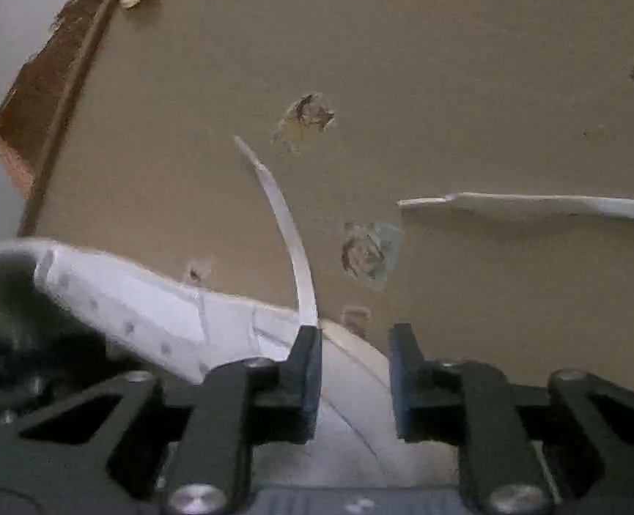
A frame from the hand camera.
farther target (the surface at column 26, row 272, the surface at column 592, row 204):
surface at column 26, row 272
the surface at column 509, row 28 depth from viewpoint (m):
0.224
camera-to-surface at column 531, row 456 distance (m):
0.064
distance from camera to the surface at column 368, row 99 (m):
0.248
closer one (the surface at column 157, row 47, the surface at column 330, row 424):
surface at column 330, row 424
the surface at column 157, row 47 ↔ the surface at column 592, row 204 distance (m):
0.266
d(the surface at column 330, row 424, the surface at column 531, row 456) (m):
0.121
